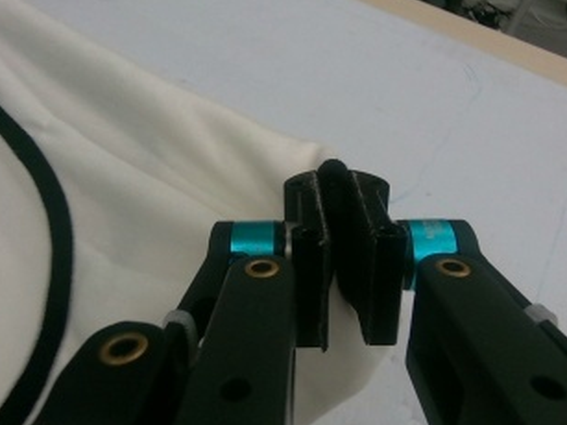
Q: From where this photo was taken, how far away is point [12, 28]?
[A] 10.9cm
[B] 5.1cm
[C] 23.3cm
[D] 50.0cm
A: [C] 23.3cm
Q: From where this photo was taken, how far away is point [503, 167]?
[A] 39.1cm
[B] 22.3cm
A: [B] 22.3cm
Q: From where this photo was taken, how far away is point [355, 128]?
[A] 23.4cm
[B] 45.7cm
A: [A] 23.4cm
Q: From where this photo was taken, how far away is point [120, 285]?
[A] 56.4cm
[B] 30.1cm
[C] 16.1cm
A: [C] 16.1cm
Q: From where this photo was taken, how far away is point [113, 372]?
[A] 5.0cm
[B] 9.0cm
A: [A] 5.0cm
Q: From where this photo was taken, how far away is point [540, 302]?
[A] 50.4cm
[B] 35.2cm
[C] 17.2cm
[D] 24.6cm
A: [C] 17.2cm
